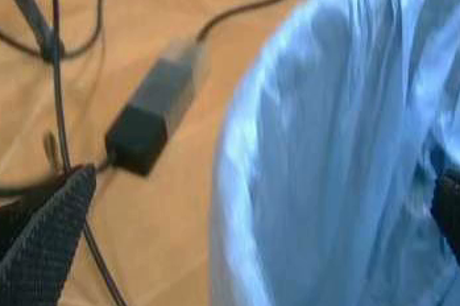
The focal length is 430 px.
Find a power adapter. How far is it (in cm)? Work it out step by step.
Pixel: (149, 118)
Edge pixels: (119, 167), (194, 43)
Size in pixels = √((194 − 119)² + (167 − 43)²) = 145 px
Real size ≈ 16.7 cm
Depth = focal length × real size ÷ size in pixels = 430 × 16.7 ÷ 145 = 49.5 cm
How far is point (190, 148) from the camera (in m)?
0.50
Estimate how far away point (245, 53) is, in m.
0.60
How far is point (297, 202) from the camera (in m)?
0.22
